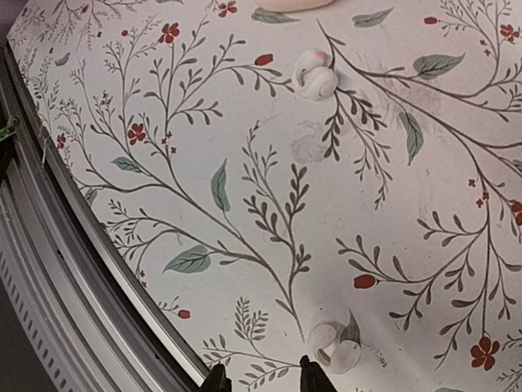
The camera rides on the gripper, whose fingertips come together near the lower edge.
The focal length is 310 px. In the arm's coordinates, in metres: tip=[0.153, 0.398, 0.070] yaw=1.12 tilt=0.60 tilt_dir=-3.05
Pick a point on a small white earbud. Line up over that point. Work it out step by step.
Small white earbud: pixel (315, 81)
Spot straight below the gripper: (304, 325)
Error right in the image ~ 0.013 m
Error up in the image ~ 0.120 m
Image right, in the arm's axes = (cos(yaw), sin(yaw)) = (cos(1.12), sin(1.12)) = (0.436, 0.900)
Image up, in the arm's axes = (-sin(yaw), cos(yaw)) = (-0.900, 0.436)
Move = error right * image right + error up * image up = 0.013 * (0.436, 0.900) + 0.120 * (-0.900, 0.436) = (-0.102, 0.064) m
Goal = tip + move = (0.153, 0.398) + (-0.102, 0.064) = (0.051, 0.462) m
Distance to move = sqrt((-0.102)**2 + 0.064**2) = 0.120 m
Lined up before moving (within 0.02 m)? 0.120 >= 0.02, so no
